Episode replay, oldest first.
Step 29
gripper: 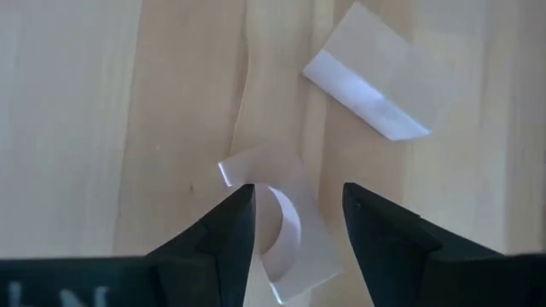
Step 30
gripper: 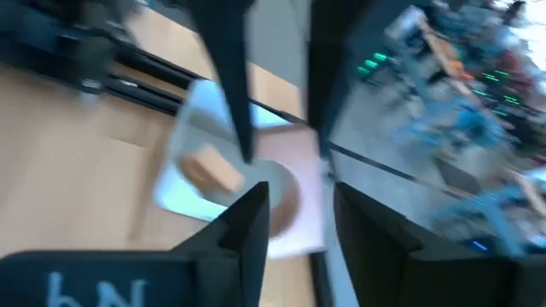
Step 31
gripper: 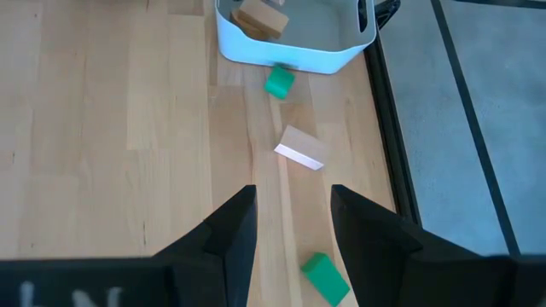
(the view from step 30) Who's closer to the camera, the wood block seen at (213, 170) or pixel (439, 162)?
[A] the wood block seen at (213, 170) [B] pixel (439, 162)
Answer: [A] the wood block seen at (213, 170)
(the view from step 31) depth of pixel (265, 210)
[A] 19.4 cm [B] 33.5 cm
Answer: [B] 33.5 cm
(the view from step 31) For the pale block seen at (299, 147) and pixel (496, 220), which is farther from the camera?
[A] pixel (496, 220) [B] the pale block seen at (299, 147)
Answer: [A] pixel (496, 220)
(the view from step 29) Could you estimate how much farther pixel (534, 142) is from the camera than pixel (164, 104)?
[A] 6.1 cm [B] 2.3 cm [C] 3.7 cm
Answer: [C] 3.7 cm
